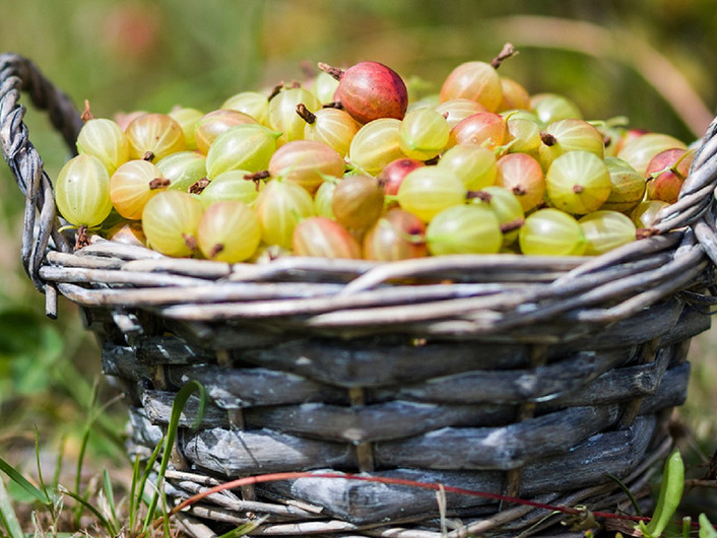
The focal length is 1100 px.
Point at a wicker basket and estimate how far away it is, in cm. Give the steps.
Pixel: (398, 352)
Edges: (51, 310), (685, 358)
Size in the image = √((685 − 51)² + (358 − 310)²) = 636 px
Physical size ≈ 19.8 cm
Distance = focal length × physical size ÷ size in the image = 1100 × 19.8 ÷ 636 = 34.2 cm
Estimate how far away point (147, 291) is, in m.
0.329
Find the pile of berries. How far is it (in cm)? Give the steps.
Pixel: (370, 172)
Edges: (55, 182), (690, 161)
Size in the image = √((690 − 55)² + (182 − 161)²) = 635 px
Physical size ≈ 21.6 cm
Distance = focal length × physical size ÷ size in the image = 1100 × 21.6 ÷ 635 = 37.4 cm
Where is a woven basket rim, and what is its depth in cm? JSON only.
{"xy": [386, 284], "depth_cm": 33.5}
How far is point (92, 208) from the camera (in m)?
0.375
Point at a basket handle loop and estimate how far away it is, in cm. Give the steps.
Pixel: (26, 154)
Edges: (18, 55), (45, 286)
Size in the image = √((45 − 18)² + (286 − 55)²) = 233 px
Physical size ≈ 8.0 cm
Distance = focal length × physical size ÷ size in the image = 1100 × 8.0 ÷ 233 = 37.8 cm
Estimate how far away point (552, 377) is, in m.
0.335
